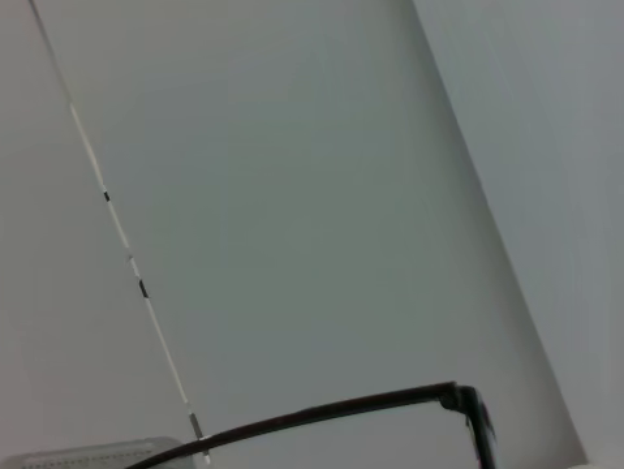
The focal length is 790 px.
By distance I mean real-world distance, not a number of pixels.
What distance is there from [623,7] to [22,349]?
0.57m

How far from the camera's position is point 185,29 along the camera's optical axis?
751 millimetres

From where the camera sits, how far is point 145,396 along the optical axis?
73.3 cm

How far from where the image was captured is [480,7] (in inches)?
29.55

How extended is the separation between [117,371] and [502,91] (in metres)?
0.45

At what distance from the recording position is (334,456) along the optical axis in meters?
0.78

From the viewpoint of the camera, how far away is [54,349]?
2.338 ft

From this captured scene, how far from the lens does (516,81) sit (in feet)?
2.43

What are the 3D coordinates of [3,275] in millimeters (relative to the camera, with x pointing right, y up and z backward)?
(-272, -36, -703)

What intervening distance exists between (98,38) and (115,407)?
33.8cm

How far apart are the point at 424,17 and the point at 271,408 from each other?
1.411ft

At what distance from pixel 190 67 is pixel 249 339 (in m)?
0.27

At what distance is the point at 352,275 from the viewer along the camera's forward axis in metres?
0.79

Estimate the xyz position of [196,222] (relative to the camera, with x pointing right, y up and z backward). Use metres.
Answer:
(-0.110, 0.012, -0.750)

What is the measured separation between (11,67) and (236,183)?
0.22 meters

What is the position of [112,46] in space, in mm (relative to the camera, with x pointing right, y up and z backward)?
(-182, 172, -732)

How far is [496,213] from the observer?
85.2 cm

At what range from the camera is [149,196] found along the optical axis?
0.74 meters
